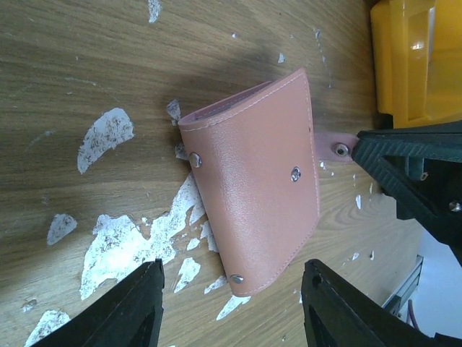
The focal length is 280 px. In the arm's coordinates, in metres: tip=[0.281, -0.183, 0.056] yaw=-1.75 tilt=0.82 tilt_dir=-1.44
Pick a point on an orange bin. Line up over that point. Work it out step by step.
Orange bin: pixel (416, 32)
Spot straight below the gripper: (157, 236)
Offset right in the image ~ 0.200 m
Offset up in the image ~ 0.111 m
Image right, in the arm's axes = (cos(yaw), sin(yaw)) = (cos(-1.75), sin(-1.75)) = (-0.178, -0.984)
Image up, in the arm's axes = (-sin(yaw), cos(yaw)) = (0.984, -0.178)
Move = offset right * image right + offset up * image up = 0.200 * (-0.178, -0.984) + 0.111 * (0.984, -0.178) = (0.074, -0.217) m
Target = tip + move = (0.281, -0.183) + (0.074, -0.217) = (0.355, -0.400) m
Distance to move = sqrt(0.074**2 + (-0.217)**2) = 0.229 m
Lined up before moving (within 0.02 m)? 0.229 >= 0.02, so no
